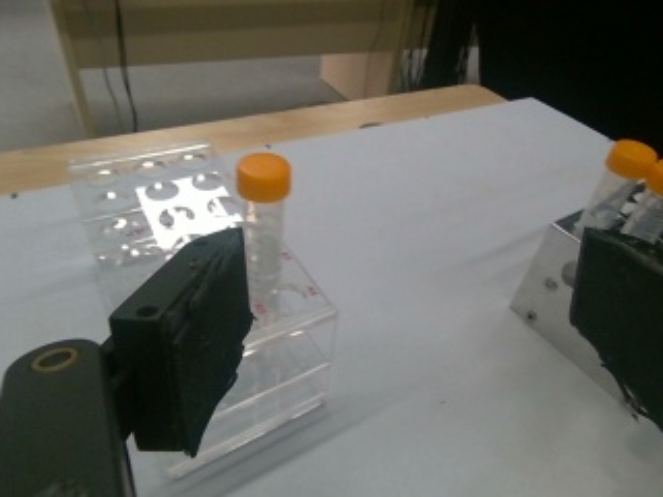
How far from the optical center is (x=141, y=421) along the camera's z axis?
0.228 ft

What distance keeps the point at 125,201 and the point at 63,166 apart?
0.723 feet

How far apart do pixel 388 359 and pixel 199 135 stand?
322mm

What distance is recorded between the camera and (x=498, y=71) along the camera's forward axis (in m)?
1.389

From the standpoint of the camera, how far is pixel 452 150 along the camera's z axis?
1.512 feet

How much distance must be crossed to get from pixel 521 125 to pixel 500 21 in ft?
3.307

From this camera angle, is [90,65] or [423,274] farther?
[90,65]

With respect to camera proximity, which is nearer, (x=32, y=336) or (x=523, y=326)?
(x=32, y=336)

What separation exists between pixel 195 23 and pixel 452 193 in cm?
129.1

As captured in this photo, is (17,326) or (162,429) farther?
(17,326)

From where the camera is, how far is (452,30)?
1.401 m

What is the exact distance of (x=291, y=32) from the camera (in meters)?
1.537

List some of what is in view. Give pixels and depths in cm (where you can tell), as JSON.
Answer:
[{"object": "clear plastic rack", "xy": [164, 195]}, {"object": "perforated metal rack", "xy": [548, 288], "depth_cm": 26.7}]

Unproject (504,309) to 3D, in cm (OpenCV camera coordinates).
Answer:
(11.7, 4.1, 29.6)

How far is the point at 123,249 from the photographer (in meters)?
0.210

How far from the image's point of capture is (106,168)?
0.832 ft

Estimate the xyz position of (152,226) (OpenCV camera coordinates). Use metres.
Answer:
(-0.086, -0.010, 0.222)

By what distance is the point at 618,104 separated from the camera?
1.043 m
